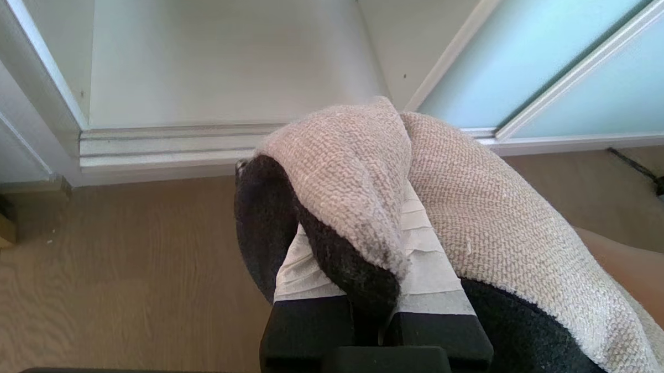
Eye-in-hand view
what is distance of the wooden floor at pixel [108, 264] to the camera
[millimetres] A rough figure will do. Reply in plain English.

Relative to the camera, the wooden floor at pixel [108, 264] sits at a depth of 699mm.

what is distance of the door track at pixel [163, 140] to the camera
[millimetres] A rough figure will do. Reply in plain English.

Relative to the camera, the door track at pixel [163, 140] sits at a depth of 755mm.

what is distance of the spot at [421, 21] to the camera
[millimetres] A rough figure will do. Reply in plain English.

Relative to the camera, the spot at [421, 21] sits at a depth of 752mm.

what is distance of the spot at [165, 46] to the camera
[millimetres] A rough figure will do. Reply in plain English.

Relative to the camera, the spot at [165, 46] sits at a depth of 872mm.

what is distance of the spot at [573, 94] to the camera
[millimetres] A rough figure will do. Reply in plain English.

Relative to the camera, the spot at [573, 94] sits at a depth of 869mm.

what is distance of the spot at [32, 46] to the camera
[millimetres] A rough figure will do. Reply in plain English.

Relative to the camera, the spot at [32, 46] sits at a depth of 531mm.

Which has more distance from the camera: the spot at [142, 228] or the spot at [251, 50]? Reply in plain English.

Ranking the spot at [251, 50] and the spot at [142, 228] by depth, the farther comes out as the spot at [251, 50].

